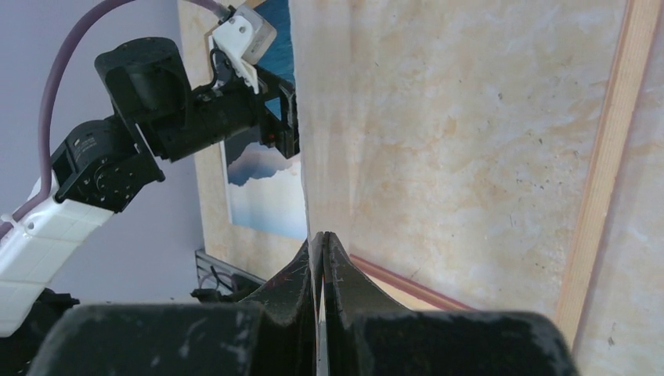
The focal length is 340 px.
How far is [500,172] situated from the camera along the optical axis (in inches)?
13.10

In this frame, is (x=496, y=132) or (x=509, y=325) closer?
(x=509, y=325)

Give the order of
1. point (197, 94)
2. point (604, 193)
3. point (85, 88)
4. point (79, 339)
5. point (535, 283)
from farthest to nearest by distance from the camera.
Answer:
point (85, 88), point (197, 94), point (535, 283), point (604, 193), point (79, 339)

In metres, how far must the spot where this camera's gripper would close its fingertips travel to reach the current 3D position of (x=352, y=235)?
0.346

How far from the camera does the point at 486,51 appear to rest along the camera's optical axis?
32.6 cm

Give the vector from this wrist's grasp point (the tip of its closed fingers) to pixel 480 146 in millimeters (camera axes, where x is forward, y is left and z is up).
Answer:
(195, -155, 65)

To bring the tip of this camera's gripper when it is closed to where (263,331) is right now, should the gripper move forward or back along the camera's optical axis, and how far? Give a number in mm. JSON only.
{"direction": "back", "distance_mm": 113}

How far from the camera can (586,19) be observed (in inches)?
10.58

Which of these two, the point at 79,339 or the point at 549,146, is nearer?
the point at 79,339

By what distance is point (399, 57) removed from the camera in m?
0.394

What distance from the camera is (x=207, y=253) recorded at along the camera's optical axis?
87.7 centimetres

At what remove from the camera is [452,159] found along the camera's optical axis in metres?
0.367

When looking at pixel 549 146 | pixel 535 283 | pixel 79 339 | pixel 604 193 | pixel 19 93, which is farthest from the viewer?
pixel 19 93

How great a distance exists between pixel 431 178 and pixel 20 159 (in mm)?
784

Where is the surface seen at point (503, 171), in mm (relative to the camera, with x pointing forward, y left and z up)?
(331, -168, 18)

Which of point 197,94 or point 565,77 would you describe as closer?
point 565,77

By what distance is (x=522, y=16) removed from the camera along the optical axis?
30.0 cm

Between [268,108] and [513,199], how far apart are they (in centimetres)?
27.3

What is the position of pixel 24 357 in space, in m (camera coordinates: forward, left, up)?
(0.368, 0.337, -0.183)

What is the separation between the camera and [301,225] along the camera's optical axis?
0.571 meters

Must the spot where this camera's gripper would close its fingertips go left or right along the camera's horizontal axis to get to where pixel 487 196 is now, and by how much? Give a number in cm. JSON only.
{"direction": "right", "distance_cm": 16.3}

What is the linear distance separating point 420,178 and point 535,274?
6.00 inches

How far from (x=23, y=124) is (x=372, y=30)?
27.96 inches

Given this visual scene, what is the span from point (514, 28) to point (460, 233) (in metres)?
0.207

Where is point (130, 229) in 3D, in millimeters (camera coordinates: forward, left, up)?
(811, 488, -93)

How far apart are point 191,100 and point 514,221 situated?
1.126 feet

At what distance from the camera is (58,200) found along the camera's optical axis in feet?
1.029
